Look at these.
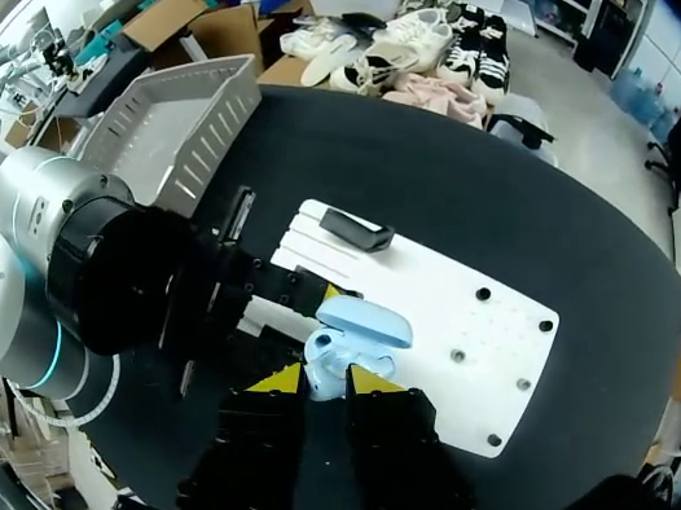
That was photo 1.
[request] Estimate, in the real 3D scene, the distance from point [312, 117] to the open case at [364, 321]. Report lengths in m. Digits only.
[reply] 0.302
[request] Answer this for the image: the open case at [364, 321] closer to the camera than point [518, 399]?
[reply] Yep.
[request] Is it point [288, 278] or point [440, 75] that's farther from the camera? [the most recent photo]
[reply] point [440, 75]
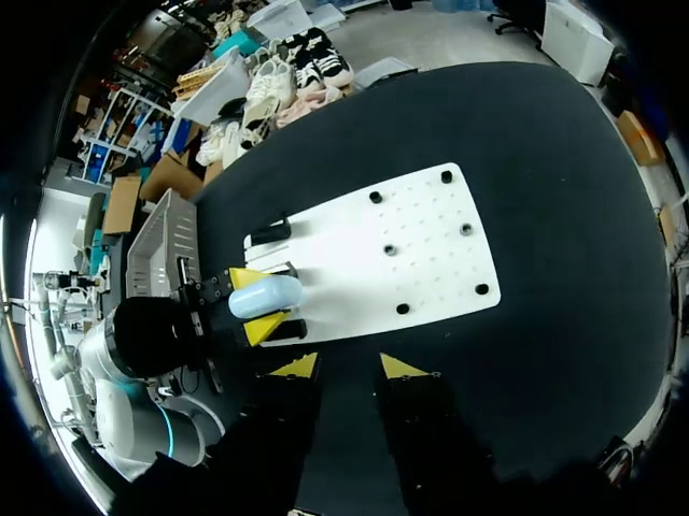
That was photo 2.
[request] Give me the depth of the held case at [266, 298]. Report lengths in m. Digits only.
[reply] 0.142
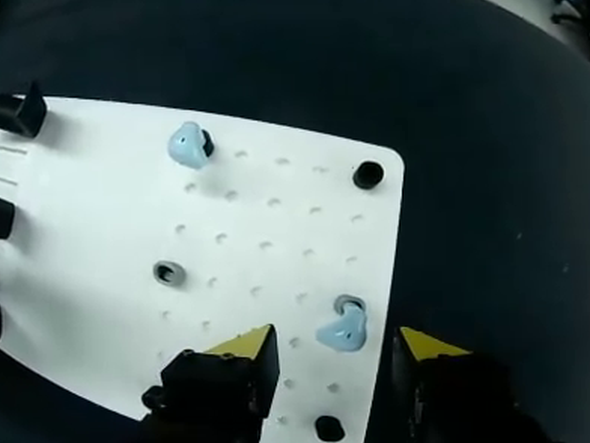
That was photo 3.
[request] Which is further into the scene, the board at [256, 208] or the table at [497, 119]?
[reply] table
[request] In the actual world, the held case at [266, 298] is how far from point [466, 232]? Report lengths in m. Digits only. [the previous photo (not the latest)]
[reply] 0.186
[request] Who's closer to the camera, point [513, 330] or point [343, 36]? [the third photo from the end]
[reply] point [513, 330]
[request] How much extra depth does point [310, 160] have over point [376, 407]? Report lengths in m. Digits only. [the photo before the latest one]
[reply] 0.059
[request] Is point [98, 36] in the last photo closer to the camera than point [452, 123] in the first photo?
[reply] Yep.
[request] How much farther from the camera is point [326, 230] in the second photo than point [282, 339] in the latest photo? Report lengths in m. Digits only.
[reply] 0.124
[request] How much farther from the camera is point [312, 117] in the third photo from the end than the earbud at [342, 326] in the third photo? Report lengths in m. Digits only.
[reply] 0.222
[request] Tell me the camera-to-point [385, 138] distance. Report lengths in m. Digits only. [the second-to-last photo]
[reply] 0.251
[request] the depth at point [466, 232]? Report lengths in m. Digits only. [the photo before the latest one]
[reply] 0.199
